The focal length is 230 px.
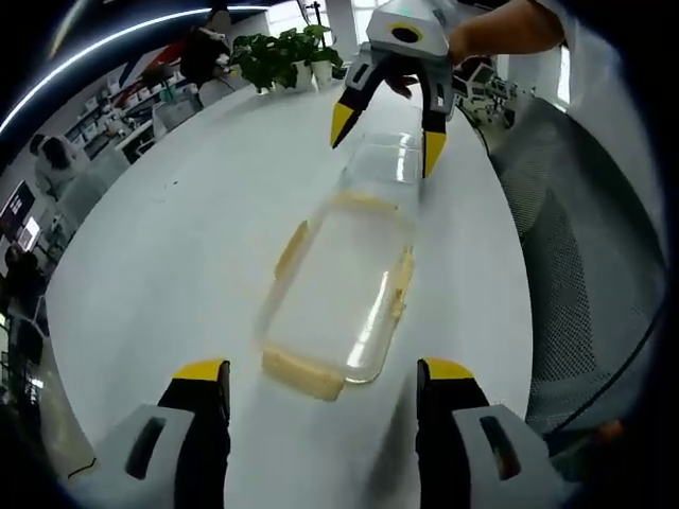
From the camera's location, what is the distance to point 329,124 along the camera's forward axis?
40.9 cm

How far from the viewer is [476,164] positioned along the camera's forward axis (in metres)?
0.292

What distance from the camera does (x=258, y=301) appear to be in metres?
0.198

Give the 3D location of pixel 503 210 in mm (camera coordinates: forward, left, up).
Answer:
(232, -224, 62)

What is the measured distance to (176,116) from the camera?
1.624 metres

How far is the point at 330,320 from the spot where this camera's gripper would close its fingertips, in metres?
0.057

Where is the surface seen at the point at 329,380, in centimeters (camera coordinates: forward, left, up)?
(15.2, 0.4, -9.3)

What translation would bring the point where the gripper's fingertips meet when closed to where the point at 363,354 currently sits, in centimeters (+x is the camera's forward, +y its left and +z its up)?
(3.7, -2.5, -2.5)

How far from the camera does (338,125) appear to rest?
204mm

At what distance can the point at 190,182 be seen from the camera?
354 mm

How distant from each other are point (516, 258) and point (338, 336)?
0.209 meters

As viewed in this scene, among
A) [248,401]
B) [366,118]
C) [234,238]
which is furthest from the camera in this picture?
[366,118]

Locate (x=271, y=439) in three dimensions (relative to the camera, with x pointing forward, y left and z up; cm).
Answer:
(12.7, 4.9, -14.1)

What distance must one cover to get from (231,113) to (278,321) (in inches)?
30.44

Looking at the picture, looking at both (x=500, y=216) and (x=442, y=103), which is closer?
(x=442, y=103)

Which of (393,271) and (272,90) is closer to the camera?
(393,271)

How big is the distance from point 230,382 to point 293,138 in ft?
1.335

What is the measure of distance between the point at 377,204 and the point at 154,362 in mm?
314

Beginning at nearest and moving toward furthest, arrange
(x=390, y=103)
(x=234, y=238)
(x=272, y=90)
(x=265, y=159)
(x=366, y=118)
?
1. (x=234, y=238)
2. (x=265, y=159)
3. (x=366, y=118)
4. (x=390, y=103)
5. (x=272, y=90)

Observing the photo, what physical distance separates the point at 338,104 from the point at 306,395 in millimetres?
269

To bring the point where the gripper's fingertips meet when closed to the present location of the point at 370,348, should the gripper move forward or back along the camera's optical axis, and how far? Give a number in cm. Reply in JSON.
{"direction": "forward", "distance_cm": 4.0}

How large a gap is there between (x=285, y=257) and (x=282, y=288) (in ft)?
0.116

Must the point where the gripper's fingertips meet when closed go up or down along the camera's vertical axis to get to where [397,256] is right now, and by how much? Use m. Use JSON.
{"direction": "up", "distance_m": 0.052}

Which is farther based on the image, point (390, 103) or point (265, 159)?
point (390, 103)

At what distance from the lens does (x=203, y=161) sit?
0.402 meters

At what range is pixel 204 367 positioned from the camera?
0.086 meters

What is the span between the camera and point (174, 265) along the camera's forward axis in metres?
0.238
